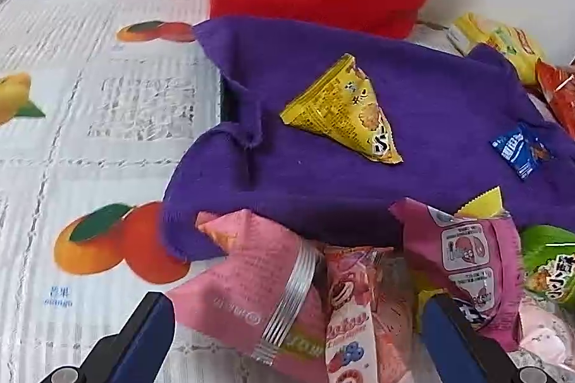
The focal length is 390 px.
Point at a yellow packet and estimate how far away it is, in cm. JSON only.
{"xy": [342, 110], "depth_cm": 26.3}
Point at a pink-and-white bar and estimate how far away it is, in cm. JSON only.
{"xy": [361, 351], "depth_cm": 13.6}
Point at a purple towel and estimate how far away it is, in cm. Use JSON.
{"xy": [431, 123], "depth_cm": 33.9}
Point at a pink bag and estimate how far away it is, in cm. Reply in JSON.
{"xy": [255, 299], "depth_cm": 15.1}
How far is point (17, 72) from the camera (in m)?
0.265
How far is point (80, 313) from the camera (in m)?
0.174
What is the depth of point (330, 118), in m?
0.269
